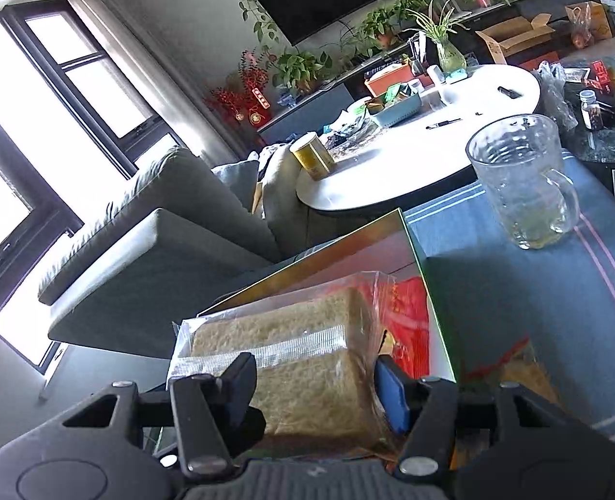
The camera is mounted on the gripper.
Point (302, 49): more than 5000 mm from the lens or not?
no
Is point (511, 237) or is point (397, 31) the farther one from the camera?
point (397, 31)
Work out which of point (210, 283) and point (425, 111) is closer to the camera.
point (210, 283)
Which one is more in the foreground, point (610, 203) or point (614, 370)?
point (614, 370)
